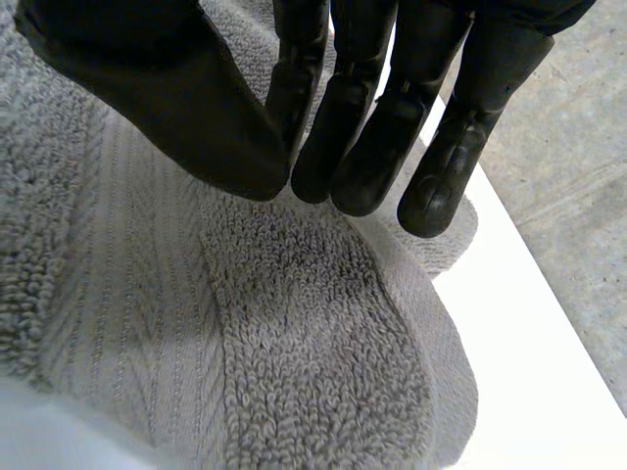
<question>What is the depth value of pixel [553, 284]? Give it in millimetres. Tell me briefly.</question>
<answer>Seen from the camera, pixel [553, 284] lies at a depth of 484 millimetres.</answer>
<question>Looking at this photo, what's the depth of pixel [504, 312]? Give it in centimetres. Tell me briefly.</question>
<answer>The depth of pixel [504, 312] is 37.2 centimetres.</answer>
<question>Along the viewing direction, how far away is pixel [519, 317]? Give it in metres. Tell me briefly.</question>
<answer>The estimated depth of pixel [519, 317] from the camera is 0.388 metres.</answer>
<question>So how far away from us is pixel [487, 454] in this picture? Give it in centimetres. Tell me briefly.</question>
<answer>Measured from the camera, pixel [487, 454] is 26.0 centimetres away.</answer>
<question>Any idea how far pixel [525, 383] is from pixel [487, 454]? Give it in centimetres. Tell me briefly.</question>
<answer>Measured point to point, pixel [525, 383] and pixel [487, 454] are 9.9 centimetres apart.</answer>
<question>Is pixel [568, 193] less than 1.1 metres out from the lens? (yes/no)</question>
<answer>yes</answer>
